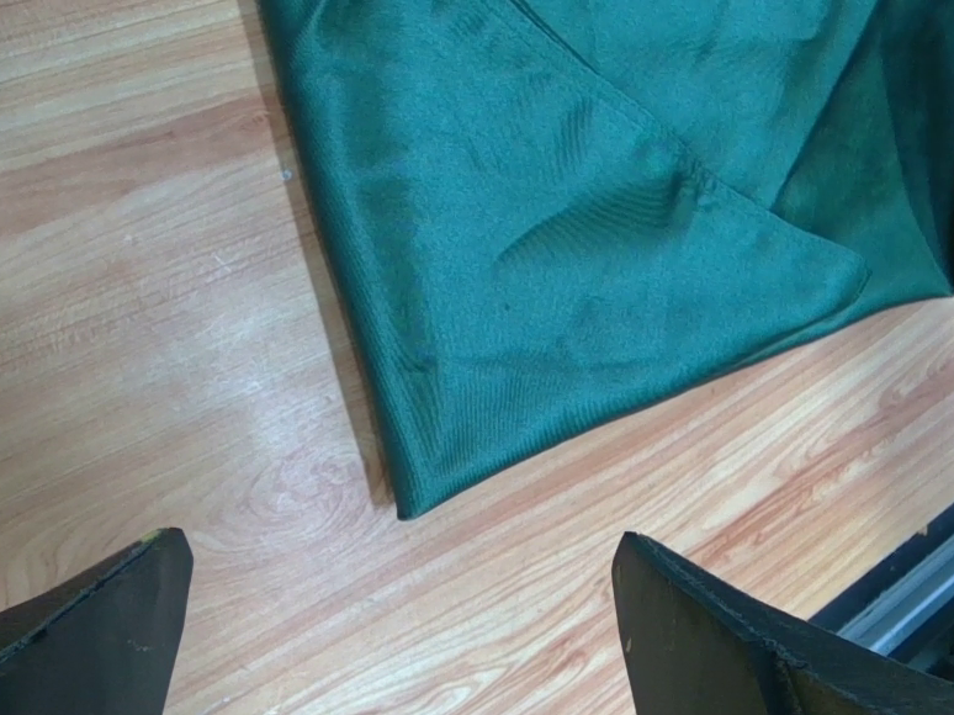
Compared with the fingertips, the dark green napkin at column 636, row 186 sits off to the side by 8.1cm to the right.
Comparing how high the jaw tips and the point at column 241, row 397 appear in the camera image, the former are lower.
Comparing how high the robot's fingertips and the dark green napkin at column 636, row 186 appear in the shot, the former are lower.
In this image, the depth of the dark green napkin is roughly 28.2cm.
